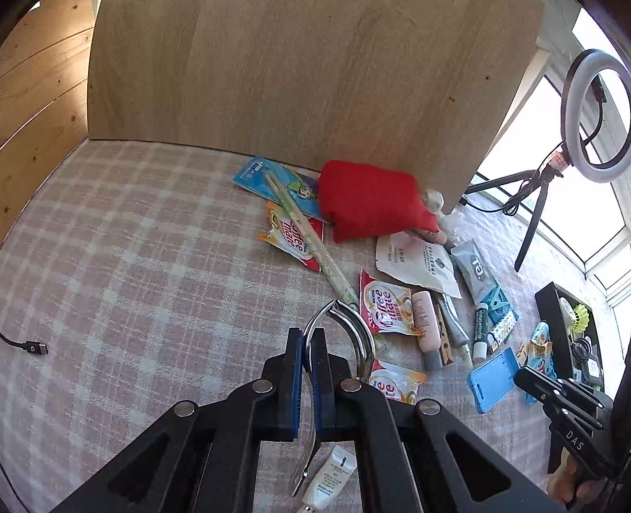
- Depth reading at the spot at (319, 239)? Reply in plain English.
- Approximately 229 mm.
- Depth reading at the spot at (262, 396)? Reply in plain English.
- Approximately 67 mm.
- Depth reading at the spot at (94, 229)? Reply in plain English.
- Approximately 172 mm.
